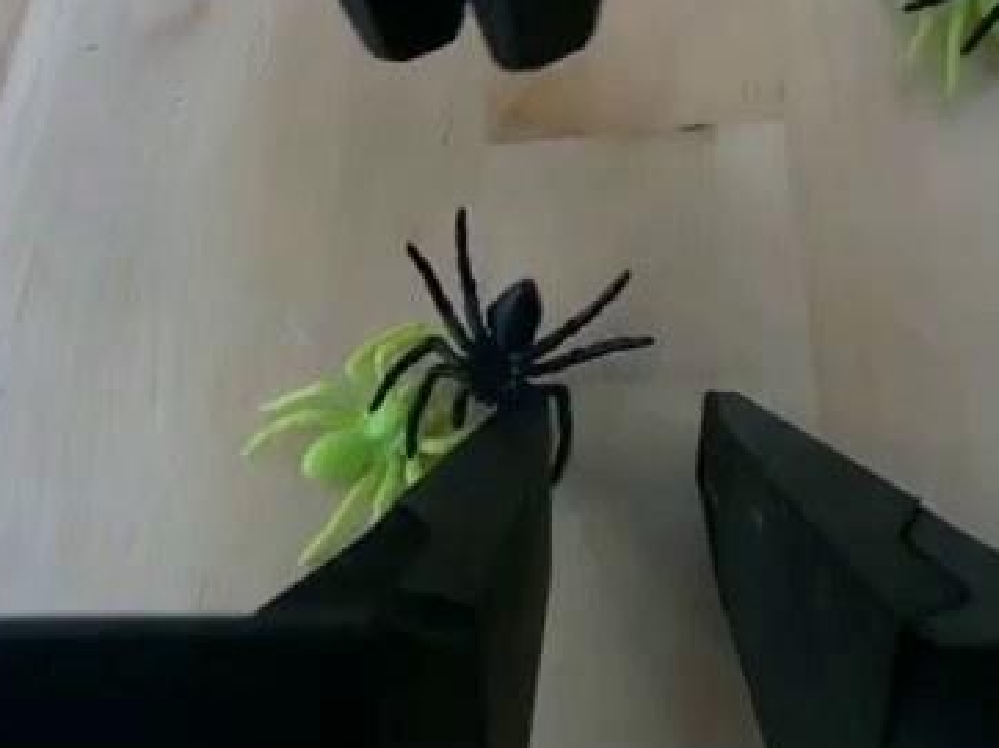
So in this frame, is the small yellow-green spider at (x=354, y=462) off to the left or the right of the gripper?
left

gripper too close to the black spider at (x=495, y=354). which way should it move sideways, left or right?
right

